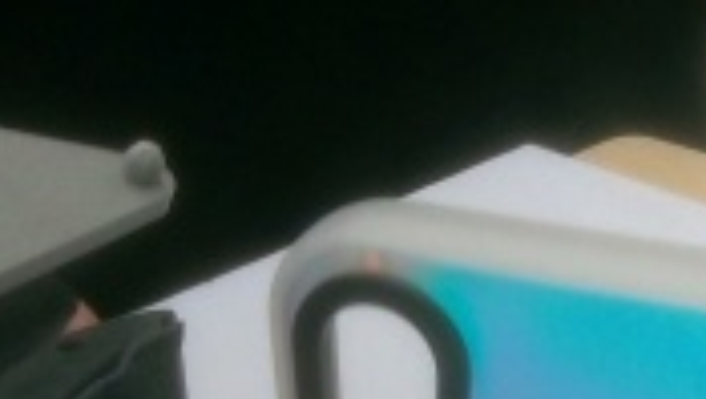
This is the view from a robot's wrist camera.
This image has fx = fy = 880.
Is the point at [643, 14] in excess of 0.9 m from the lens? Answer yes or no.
Yes.
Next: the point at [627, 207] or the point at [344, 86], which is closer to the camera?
I'd say the point at [627, 207].
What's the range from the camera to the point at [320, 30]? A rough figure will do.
The depth is 1.2 m.
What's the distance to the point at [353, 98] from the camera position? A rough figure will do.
Its depth is about 1.3 m.
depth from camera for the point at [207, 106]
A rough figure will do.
Approximately 1.1 m.
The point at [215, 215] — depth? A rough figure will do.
Its depth is about 1.1 m.
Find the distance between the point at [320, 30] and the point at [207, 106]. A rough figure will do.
~0.2 m
